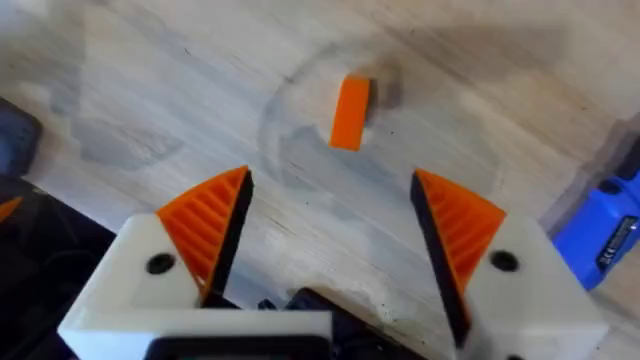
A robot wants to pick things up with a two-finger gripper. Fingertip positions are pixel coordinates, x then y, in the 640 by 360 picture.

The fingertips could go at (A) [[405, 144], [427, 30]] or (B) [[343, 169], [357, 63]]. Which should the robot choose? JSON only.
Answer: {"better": "B", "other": "misses"}

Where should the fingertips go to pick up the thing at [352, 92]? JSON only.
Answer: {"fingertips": [[320, 107], [381, 116]]}

